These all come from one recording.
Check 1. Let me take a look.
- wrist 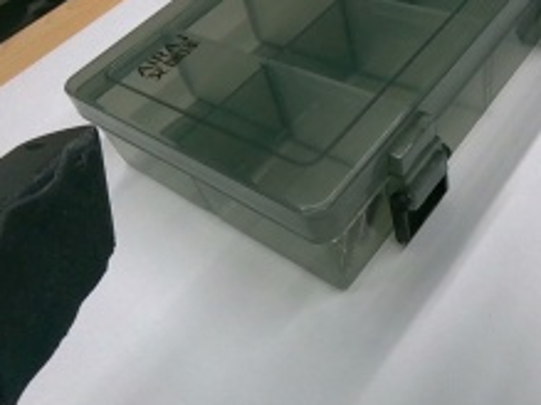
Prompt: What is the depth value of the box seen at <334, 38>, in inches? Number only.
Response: 8.8

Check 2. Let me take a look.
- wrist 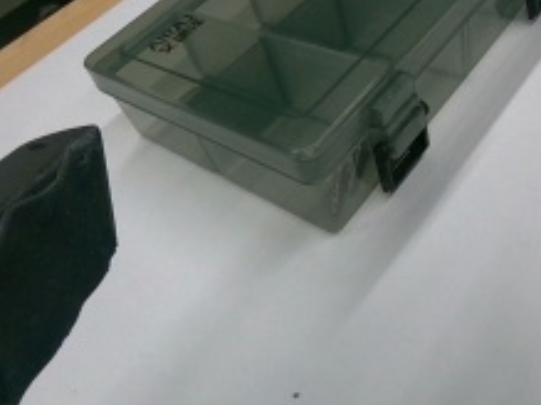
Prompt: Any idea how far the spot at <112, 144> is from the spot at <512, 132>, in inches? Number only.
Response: 7.4

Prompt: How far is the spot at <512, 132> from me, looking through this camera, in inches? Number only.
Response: 8.0

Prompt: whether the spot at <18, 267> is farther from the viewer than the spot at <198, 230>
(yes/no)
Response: No

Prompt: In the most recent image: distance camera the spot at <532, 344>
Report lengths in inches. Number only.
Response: 6.0

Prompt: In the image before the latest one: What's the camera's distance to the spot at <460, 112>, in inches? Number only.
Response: 7.5

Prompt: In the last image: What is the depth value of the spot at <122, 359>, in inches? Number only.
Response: 7.6

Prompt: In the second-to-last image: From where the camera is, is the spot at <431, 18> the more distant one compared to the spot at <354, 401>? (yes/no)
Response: Yes

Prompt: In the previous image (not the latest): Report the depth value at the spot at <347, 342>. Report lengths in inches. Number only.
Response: 6.5

